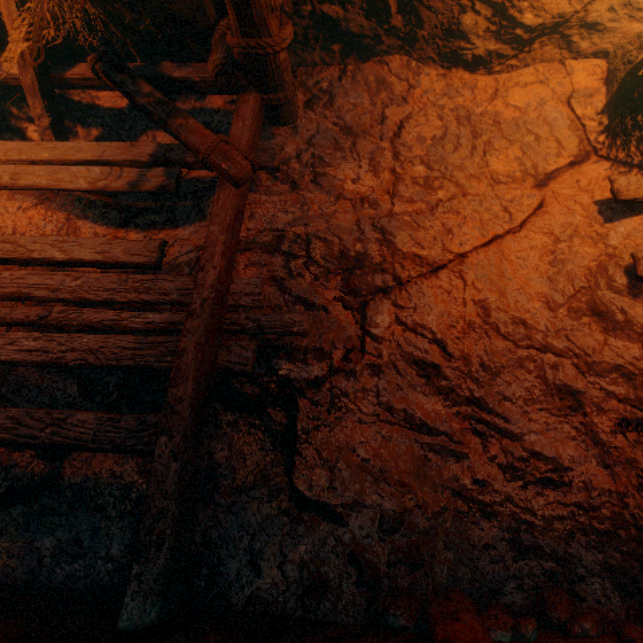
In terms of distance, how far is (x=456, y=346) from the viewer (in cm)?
319

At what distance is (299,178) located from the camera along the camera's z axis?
3.93 m

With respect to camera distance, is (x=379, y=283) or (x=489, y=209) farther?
(x=489, y=209)

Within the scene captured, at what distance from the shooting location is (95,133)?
178 inches

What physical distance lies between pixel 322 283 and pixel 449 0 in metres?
2.66

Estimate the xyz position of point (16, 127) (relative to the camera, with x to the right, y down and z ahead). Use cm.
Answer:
(-293, -190, 433)

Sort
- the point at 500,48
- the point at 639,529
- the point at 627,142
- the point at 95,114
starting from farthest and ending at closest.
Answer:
the point at 95,114
the point at 500,48
the point at 627,142
the point at 639,529

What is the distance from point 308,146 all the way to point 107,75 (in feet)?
5.76

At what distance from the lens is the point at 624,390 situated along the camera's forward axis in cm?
294

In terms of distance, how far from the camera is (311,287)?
138 inches

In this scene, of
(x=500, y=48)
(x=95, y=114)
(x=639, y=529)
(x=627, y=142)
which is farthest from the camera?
(x=95, y=114)

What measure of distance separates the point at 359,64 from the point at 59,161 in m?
2.95

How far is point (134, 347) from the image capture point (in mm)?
3222

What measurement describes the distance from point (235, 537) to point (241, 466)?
439 mm

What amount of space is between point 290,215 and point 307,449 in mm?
1949

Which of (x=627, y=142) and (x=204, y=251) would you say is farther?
(x=627, y=142)

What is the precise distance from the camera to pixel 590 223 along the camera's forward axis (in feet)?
11.1

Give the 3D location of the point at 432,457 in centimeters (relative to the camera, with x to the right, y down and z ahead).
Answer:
(81, 97, 312)

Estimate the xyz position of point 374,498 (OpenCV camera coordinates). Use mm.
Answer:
(361, 1144, 2878)

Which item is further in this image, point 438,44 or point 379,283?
point 438,44

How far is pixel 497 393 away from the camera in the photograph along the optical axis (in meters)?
3.19

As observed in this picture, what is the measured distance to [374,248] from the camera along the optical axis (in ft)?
11.7

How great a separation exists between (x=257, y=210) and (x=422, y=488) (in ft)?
8.51
